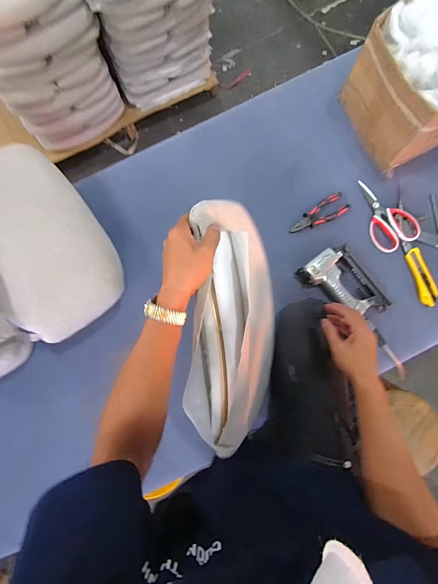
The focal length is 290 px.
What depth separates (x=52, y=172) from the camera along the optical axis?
0.61m

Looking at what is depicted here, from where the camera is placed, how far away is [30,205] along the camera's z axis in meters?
0.58

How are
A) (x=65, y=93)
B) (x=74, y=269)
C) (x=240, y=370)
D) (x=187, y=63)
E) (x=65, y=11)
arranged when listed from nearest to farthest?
(x=240, y=370) → (x=74, y=269) → (x=65, y=11) → (x=65, y=93) → (x=187, y=63)

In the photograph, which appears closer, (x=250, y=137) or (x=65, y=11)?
(x=250, y=137)

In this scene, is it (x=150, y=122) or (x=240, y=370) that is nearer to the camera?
(x=240, y=370)

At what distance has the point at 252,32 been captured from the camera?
173.8 cm

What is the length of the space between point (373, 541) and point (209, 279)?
403 mm

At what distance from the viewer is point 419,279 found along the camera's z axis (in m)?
0.68

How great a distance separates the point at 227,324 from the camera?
0.43m

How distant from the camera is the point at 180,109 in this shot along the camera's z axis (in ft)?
5.17

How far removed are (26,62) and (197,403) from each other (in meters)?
1.38

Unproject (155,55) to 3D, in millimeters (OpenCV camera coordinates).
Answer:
(-273, -1019, 1234)

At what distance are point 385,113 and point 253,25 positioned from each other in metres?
1.65

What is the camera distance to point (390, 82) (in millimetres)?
578

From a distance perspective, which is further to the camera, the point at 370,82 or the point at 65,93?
the point at 65,93

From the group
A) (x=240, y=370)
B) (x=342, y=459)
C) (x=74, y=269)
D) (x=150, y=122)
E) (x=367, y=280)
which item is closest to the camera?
(x=240, y=370)

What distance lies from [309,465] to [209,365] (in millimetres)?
268

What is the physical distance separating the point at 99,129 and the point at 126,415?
5.074 feet

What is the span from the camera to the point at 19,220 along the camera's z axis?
0.58 m

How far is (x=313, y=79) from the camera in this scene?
770 mm

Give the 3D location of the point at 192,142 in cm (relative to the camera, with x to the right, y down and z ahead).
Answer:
(-6.3, -36.4, 69.7)

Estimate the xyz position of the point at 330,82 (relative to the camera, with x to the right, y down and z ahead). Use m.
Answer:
(0.296, -0.557, 0.761)

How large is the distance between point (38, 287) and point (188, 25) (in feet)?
4.20
